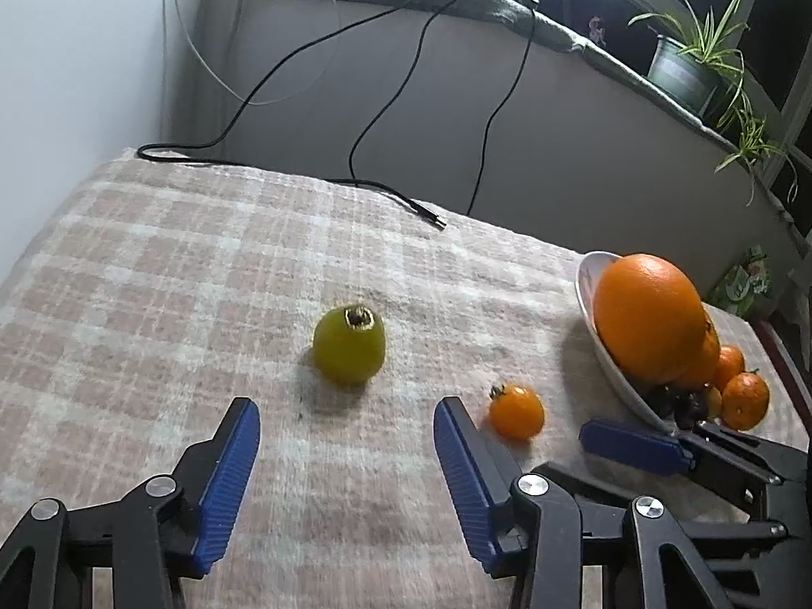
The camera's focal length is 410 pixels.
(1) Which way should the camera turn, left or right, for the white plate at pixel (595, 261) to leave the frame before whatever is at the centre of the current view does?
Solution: left
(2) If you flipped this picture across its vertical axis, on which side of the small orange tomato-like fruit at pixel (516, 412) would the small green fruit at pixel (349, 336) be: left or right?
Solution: right
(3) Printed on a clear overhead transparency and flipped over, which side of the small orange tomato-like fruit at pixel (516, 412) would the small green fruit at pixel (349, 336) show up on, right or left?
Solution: right
